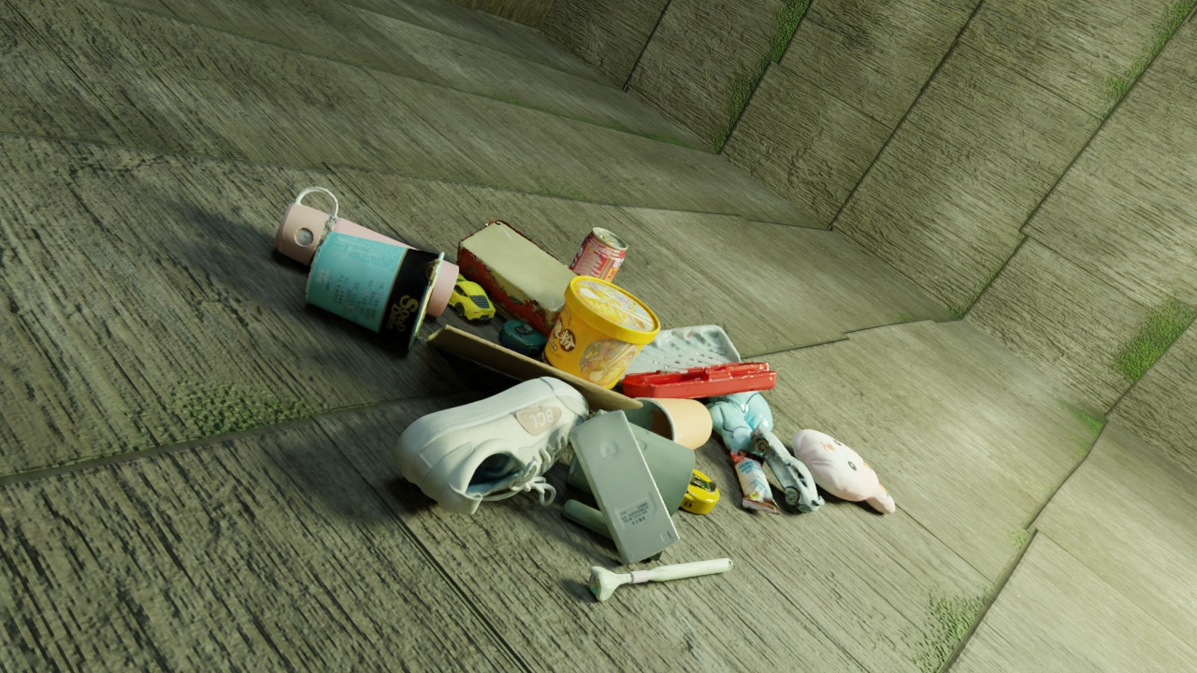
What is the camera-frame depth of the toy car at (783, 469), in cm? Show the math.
Opposite edges: (760, 426), (813, 511)
Actual span across the view ≈ 12.2 cm
Span in pixels = √((813 - 760)² + (511 - 426)²) = 100 px
Focal length ≈ 860 px
Depth = focal length × actual span / span in pixels = 860 × 12.2 / 100 = 104.9 cm
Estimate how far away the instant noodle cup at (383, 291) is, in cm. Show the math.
Opposite edges: (309, 264), (428, 305)
Actual span across the view ≈ 13.1 cm
Span in pixels = √((428 - 309)² + (305 - 264)²) = 126 px
Depth = focal length × actual span / span in pixels = 860 × 13.1 / 126 = 89.4 cm
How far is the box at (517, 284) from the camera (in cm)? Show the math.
Opposite edges: (463, 238), (561, 307)
Actual span across the view ≈ 15.2 cm
Span in pixels = √((561 - 463)² + (307 - 238)²) = 120 px
Depth = focal length × actual span / span in pixels = 860 × 15.2 / 120 = 108.9 cm
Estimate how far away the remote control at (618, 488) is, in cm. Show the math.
Opposite edges: (591, 418), (653, 556)
Actual span across the view ≈ 13.9 cm
Span in pixels = √((653 - 591)² + (556 - 418)²) = 151 px
Depth = focal length × actual span / span in pixels = 860 × 13.9 / 151 = 79.2 cm
